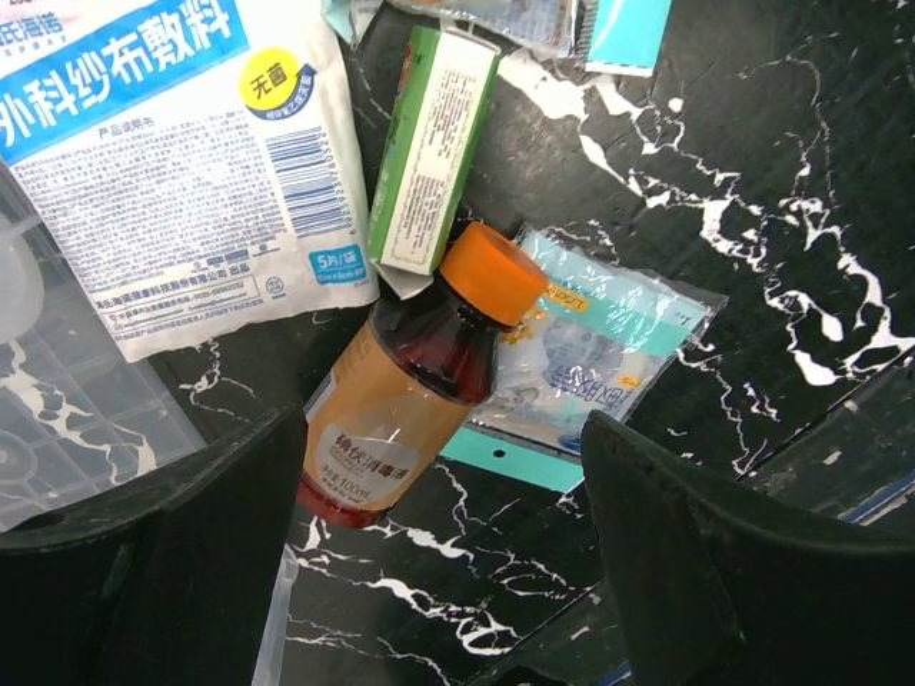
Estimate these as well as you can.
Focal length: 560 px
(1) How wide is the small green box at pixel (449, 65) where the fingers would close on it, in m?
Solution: Around 0.021 meters
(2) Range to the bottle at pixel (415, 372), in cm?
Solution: Around 15.2 centimeters
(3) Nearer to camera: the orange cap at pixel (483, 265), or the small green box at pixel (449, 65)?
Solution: The small green box
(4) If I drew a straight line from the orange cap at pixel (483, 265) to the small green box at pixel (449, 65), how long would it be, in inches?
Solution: Around 1.9 inches
